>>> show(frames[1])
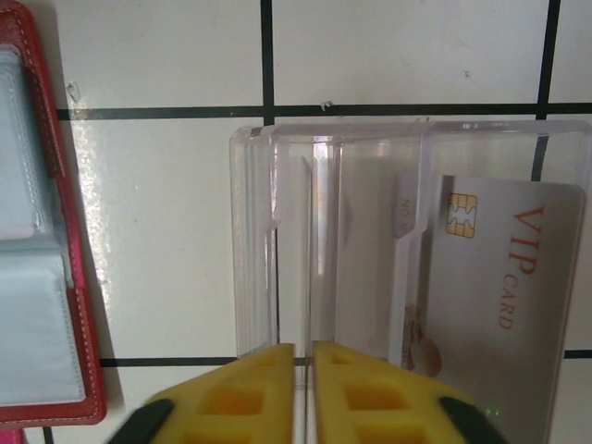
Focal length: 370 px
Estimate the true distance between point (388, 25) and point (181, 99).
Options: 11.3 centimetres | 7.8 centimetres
7.8 centimetres

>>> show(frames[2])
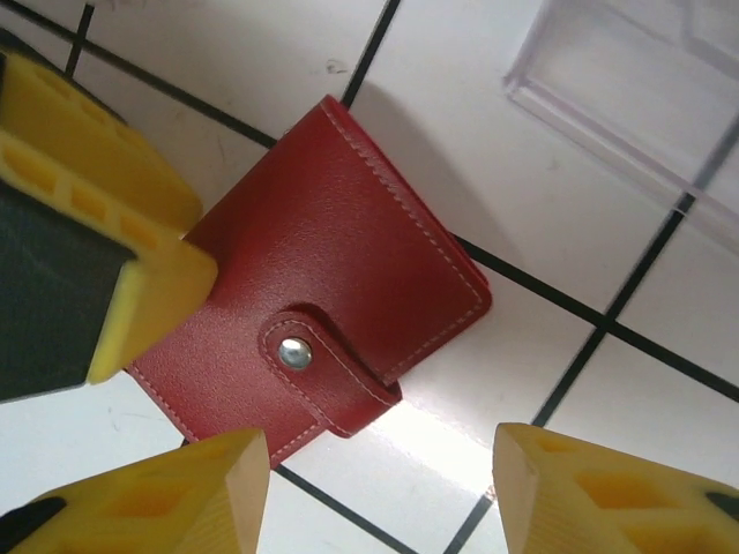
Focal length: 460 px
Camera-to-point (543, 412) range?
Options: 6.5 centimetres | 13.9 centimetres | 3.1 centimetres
13.9 centimetres

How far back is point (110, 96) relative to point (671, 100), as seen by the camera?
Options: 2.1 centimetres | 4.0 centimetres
4.0 centimetres

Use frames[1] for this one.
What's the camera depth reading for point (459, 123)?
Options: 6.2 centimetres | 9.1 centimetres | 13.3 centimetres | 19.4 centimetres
13.3 centimetres

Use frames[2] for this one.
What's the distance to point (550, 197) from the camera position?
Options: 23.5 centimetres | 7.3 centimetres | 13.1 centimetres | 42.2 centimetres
13.1 centimetres

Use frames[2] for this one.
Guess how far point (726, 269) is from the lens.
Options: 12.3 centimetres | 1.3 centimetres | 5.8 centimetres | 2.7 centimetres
12.3 centimetres

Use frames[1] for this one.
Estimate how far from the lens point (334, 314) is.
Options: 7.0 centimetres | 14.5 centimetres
14.5 centimetres

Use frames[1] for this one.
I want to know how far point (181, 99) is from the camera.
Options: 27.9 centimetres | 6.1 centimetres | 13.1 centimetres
13.1 centimetres

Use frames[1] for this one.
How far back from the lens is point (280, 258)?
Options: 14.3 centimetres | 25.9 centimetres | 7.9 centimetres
14.3 centimetres

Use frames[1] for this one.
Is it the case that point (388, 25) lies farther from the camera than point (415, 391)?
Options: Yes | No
Yes

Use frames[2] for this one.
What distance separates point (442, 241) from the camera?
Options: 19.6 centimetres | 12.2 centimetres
12.2 centimetres

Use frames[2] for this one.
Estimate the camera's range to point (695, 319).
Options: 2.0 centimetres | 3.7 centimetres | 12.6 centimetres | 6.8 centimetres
12.6 centimetres

